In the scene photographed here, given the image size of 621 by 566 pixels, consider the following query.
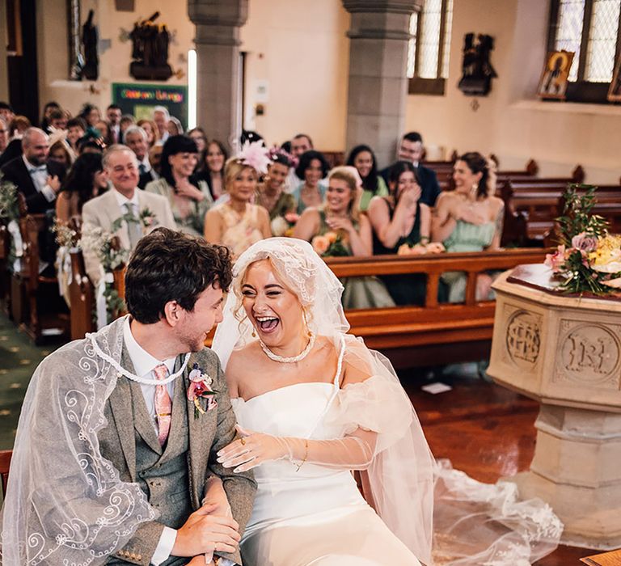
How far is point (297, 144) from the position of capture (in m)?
8.62

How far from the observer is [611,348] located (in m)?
3.79

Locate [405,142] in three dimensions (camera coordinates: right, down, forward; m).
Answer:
(0.82, -1.21, 7.67)

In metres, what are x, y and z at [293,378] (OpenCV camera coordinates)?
(-0.05, 0.29, 2.71)

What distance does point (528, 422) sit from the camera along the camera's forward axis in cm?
537

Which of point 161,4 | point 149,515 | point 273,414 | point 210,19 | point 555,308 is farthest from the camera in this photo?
point 161,4

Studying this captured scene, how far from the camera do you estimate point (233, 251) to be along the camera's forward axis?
559 centimetres

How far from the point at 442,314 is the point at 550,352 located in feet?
6.25

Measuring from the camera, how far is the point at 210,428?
2342 mm

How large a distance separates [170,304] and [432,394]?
3803mm

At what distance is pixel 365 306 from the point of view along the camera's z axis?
5.62 metres

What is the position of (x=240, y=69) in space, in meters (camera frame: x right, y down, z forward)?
(-1.24, -3.77, 15.73)

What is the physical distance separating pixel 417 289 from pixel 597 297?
202 centimetres

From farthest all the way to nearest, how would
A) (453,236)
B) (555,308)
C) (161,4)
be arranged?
(161,4)
(453,236)
(555,308)

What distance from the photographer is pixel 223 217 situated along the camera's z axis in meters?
5.71

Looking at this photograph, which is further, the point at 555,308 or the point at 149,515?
the point at 555,308

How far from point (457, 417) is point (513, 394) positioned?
0.64m

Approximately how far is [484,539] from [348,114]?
19.6ft

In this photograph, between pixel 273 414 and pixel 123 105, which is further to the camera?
pixel 123 105

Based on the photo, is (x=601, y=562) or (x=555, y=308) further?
(x=555, y=308)

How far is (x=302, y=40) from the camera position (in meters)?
16.0

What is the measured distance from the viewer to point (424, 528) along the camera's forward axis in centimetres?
306

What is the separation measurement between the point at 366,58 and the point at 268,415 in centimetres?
669
